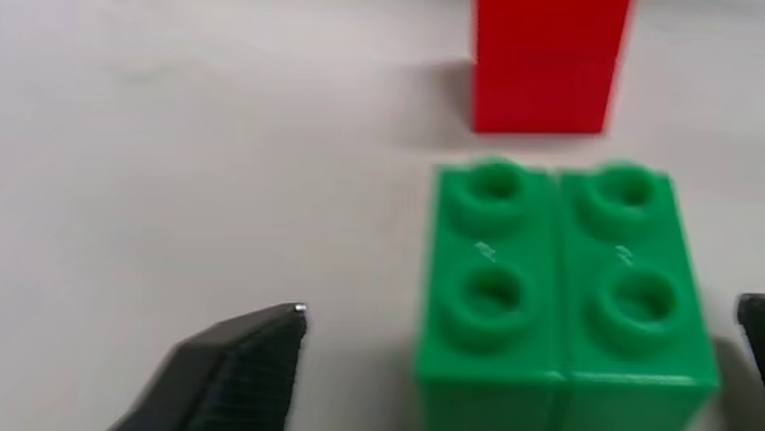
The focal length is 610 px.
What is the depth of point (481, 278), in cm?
7.0
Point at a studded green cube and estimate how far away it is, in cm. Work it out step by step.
Location: (565, 363)
Edge pixels: (423, 326), (706, 337)
Apparent span = √((706 - 423)² + (337 - 326)²) = 283 px
Real span ≈ 3.2 cm
Depth = focal length · real span / apparent span = 610 · 3.2 / 283 = 6.9 cm
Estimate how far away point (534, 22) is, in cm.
11.9
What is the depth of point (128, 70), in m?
0.15
